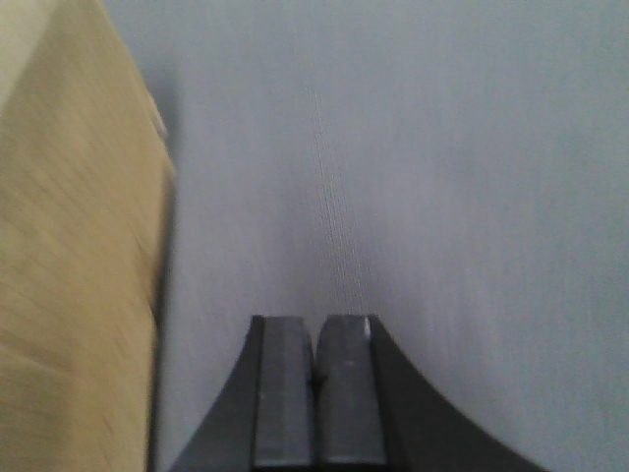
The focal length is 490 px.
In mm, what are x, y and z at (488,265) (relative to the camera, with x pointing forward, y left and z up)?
(363, -131, -33)

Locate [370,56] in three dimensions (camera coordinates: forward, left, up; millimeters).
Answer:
(506, -58, 171)

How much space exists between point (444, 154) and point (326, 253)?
0.141 metres

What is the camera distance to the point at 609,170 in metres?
0.393

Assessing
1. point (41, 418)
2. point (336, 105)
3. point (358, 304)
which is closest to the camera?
point (41, 418)

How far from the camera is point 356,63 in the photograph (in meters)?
0.501

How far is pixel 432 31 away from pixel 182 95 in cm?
27.1

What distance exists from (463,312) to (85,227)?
25.2cm

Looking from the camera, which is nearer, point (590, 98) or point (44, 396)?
point (44, 396)

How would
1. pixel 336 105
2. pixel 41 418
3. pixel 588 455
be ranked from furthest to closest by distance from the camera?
pixel 336 105 > pixel 588 455 > pixel 41 418

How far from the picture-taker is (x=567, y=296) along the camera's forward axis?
1.122 feet

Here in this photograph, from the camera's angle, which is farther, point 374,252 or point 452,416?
point 374,252

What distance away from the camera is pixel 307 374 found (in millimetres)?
89

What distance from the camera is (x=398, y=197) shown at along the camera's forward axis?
1.334 ft

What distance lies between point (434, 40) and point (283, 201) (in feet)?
0.821

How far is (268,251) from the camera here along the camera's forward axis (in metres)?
0.387

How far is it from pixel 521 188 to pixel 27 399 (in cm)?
36.5

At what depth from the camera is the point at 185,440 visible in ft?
1.015

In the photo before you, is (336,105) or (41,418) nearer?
(41,418)

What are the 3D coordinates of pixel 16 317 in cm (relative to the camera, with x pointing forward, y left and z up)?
(14.3, 8.7, -2.8)

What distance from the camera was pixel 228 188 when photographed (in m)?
0.423

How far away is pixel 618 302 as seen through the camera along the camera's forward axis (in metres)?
0.335

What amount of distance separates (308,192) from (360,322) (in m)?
0.314
